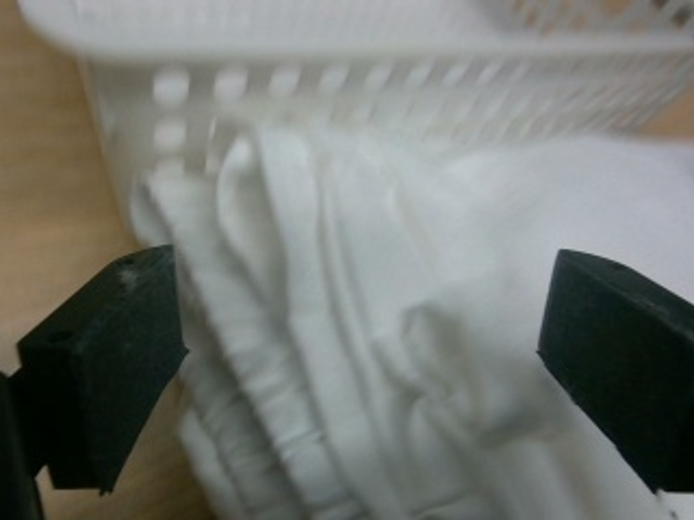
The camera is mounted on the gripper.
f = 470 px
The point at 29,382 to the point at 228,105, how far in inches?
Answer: 3.3
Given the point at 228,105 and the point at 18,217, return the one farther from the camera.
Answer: point at 18,217
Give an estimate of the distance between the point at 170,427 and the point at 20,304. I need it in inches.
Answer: 2.5
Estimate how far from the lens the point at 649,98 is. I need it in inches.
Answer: 9.6
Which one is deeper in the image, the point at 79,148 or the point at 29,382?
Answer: point at 79,148
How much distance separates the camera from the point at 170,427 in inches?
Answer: 4.8
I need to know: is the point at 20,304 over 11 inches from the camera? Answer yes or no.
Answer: No
